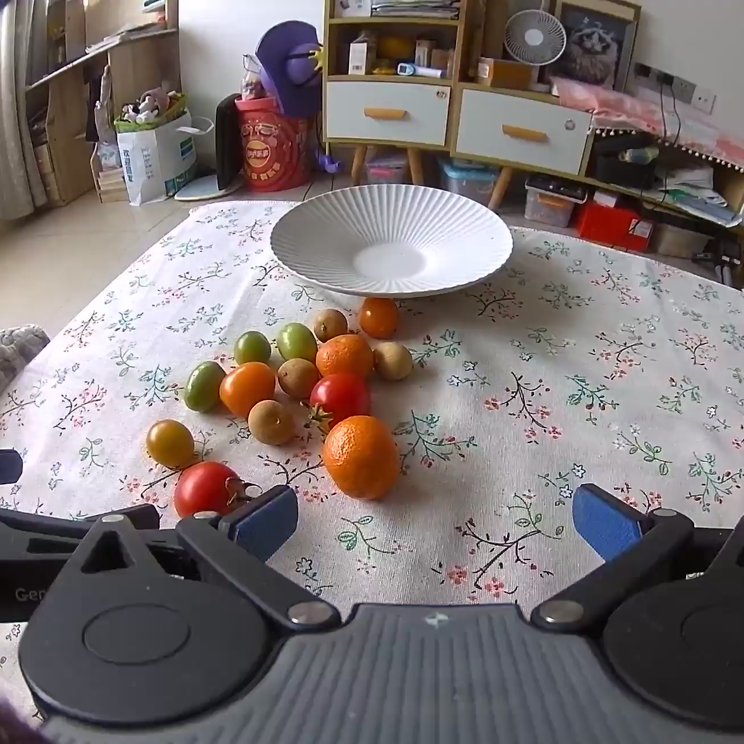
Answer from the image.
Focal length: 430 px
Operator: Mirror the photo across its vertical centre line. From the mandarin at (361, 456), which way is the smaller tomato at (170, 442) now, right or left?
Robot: right
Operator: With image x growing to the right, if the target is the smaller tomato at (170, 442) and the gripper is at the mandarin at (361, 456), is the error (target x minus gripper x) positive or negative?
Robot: negative
